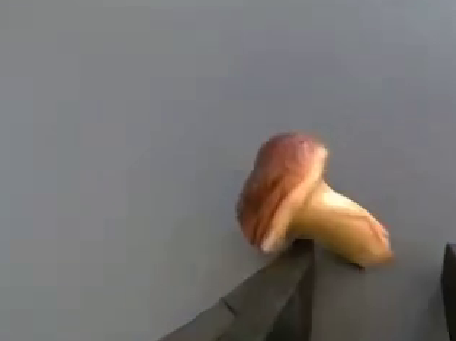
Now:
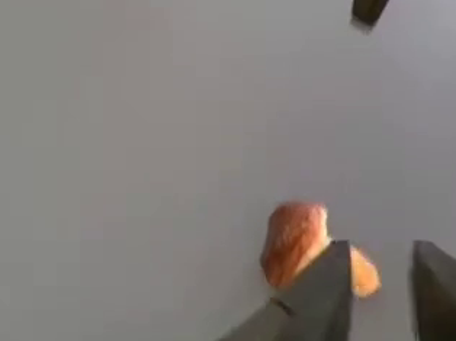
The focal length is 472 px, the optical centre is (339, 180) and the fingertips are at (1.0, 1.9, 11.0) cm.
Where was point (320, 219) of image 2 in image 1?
[312, 158]
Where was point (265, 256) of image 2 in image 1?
[240, 204]
